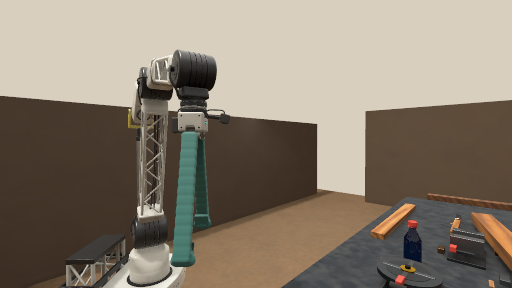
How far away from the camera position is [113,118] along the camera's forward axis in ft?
8.40

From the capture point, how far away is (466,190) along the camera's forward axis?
384.2 centimetres

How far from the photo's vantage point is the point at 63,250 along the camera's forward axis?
2270mm

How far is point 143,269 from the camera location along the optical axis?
113.4cm

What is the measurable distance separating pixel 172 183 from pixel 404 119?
158.72 inches

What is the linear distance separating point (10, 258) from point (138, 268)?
1.75 meters

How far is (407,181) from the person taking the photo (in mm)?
4387

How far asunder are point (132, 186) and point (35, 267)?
3.269ft

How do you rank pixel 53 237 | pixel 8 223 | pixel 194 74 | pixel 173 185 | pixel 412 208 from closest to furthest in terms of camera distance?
pixel 194 74, pixel 412 208, pixel 8 223, pixel 53 237, pixel 173 185

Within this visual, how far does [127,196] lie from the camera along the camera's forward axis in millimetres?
2670

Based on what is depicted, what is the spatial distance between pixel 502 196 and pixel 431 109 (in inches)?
62.23

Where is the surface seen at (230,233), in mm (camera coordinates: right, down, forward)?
(-338, 1188, 3276)

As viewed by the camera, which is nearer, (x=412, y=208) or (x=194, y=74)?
(x=194, y=74)

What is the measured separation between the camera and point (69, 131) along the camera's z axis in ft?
7.52

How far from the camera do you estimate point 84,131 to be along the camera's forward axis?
2.38 m

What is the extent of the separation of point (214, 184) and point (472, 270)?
117.21 inches

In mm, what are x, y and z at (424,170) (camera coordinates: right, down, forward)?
(2876, 452, 4212)

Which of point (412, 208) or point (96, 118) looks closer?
point (412, 208)

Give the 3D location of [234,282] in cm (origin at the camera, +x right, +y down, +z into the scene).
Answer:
(-18.8, 120.9, 215.4)

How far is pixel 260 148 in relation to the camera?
13.882ft

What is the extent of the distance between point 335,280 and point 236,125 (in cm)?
314.1

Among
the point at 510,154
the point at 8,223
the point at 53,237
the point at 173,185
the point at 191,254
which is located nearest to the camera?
the point at 191,254

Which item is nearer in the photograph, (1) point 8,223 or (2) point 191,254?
(2) point 191,254
